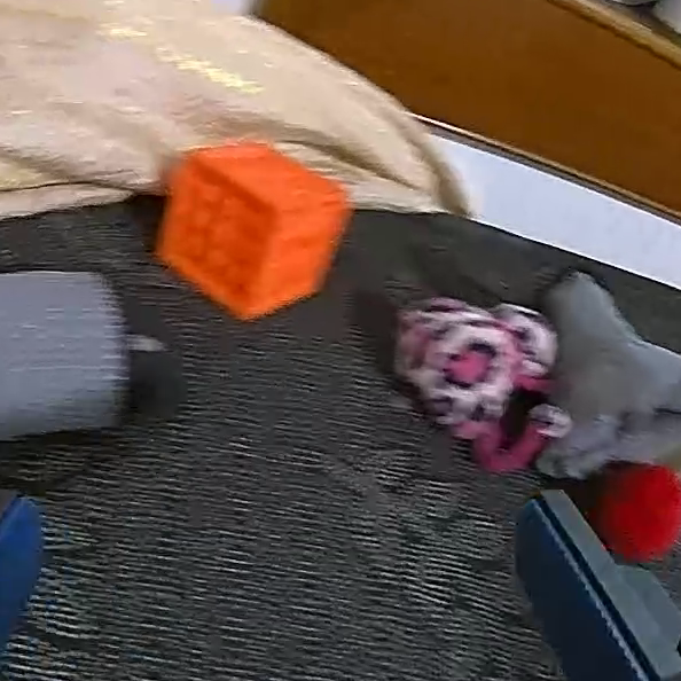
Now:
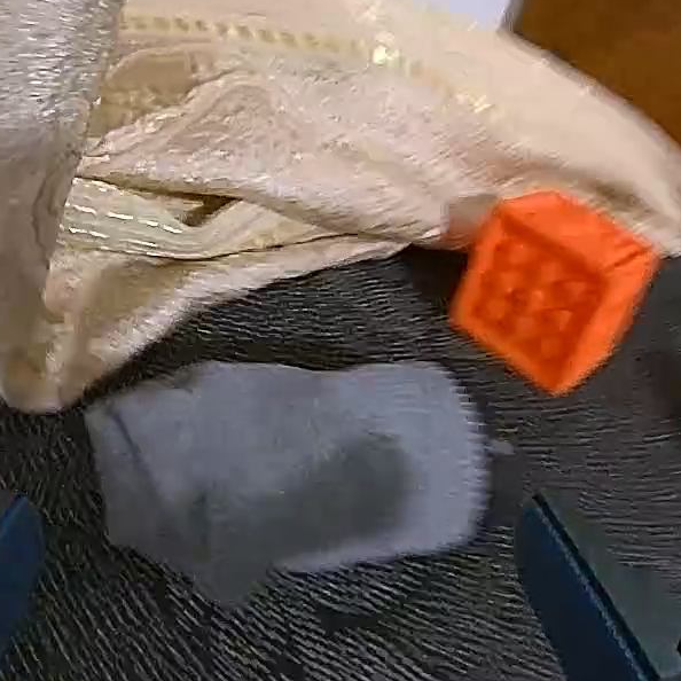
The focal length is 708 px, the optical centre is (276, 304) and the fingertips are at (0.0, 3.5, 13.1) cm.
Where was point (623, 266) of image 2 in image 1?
[309, 205]
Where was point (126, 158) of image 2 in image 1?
out of view
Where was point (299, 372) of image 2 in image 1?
out of view
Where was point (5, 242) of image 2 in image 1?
out of view
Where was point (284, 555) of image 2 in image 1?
out of view
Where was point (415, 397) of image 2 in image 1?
[62, 294]
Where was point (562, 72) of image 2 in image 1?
[291, 44]
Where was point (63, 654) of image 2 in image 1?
out of view
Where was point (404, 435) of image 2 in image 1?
[43, 323]
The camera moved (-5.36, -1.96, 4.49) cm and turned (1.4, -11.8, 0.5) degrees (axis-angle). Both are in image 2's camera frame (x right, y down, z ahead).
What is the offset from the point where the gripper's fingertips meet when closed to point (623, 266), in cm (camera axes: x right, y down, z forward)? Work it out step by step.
Same point in image 1: (309, 205)
Lens distortion: too large to triangulate
Depth ≈ 22.0 cm
Right of the camera ≈ 11.8 cm
Down from the camera ≈ -1.3 cm
From the fingertips = (right, down, depth) − fingertips = (11.8, -1.3, 22.0) − (0.0, 3.5, 13.1) = (11.8, -4.8, 8.9) cm
Between the fingers? no
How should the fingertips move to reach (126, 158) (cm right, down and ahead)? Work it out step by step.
Same point in image 1: out of view, so can't triangulate
Depth ≈ 21.5 cm
Right of the camera ≈ -4.7 cm
Down from the camera ≈ -4.6 cm
From the fingertips = (right, down, depth) − fingertips = (-4.7, -4.6, 21.5) − (0.0, 3.5, 13.1) = (-4.7, -8.1, 8.4) cm
Between the fingers? no
